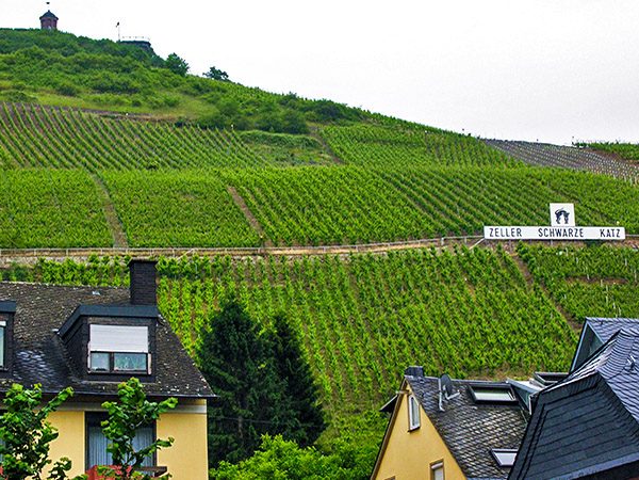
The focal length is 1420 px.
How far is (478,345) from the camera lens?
71.7 meters

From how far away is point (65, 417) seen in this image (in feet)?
92.3

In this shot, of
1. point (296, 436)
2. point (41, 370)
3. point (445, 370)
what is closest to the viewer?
point (41, 370)

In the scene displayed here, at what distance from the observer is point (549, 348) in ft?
237

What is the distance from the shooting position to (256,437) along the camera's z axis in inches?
1817

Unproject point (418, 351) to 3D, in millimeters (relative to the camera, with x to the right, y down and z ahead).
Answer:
(4889, 5525, 70561)

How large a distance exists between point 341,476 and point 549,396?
14.6m

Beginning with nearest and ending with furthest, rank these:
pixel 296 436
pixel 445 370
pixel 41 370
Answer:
pixel 41 370, pixel 296 436, pixel 445 370

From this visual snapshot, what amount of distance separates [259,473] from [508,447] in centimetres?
759

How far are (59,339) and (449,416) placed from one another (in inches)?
363

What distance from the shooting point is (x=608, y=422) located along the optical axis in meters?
21.2

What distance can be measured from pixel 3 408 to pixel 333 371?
40.3 metres

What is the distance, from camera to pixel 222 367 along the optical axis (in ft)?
158

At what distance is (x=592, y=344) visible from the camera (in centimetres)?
2908

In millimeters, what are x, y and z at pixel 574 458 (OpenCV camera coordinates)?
(3900, 3331, 21793)

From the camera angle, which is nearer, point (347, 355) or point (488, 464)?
point (488, 464)

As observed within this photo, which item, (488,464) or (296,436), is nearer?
(488,464)

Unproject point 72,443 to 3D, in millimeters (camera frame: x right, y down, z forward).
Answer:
(-4886, 4022, 28025)

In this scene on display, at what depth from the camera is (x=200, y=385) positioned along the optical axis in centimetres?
2995

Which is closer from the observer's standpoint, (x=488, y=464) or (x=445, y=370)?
(x=488, y=464)

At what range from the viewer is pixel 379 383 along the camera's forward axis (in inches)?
2604

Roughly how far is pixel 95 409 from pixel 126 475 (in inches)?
299

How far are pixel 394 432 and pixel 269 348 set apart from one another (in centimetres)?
1610
